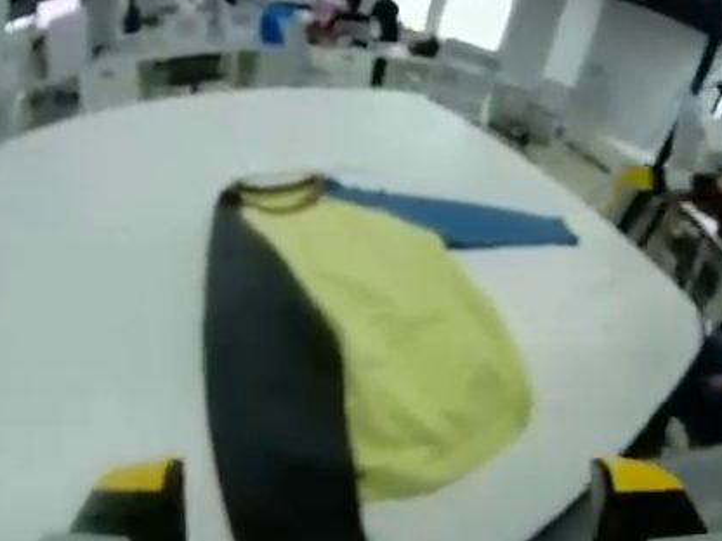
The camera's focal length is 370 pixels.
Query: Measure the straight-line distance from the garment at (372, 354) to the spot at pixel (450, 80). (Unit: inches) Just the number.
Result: 96.6
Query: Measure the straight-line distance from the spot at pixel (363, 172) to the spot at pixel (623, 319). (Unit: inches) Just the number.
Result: 18.9
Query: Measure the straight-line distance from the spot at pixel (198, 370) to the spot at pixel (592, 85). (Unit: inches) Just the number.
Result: 211.0
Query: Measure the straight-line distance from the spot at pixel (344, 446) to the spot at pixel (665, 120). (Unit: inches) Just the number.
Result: 196.7
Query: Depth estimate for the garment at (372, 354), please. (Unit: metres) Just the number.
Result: 0.313
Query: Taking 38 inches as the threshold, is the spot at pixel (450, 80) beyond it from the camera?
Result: Yes
